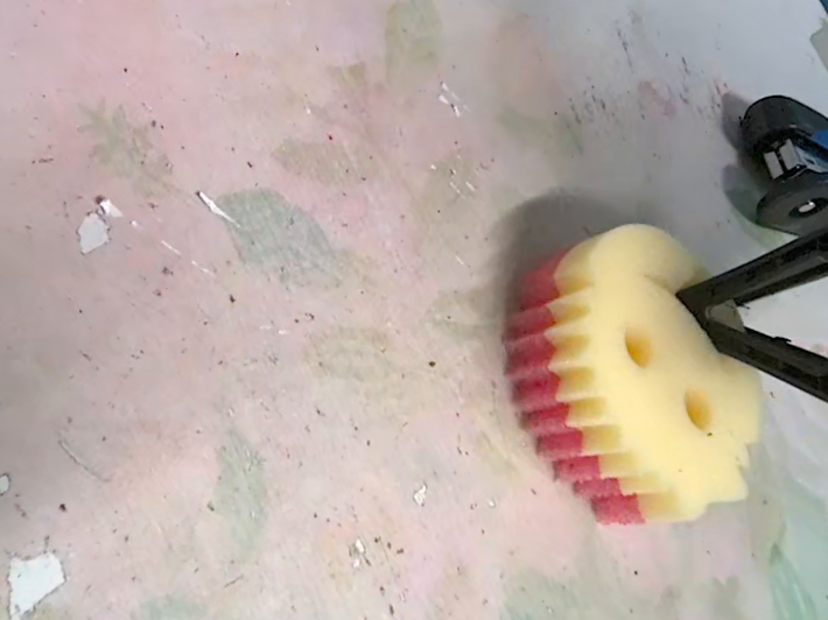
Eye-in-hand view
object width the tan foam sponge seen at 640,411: 7 cm
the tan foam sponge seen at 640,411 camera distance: 27 cm
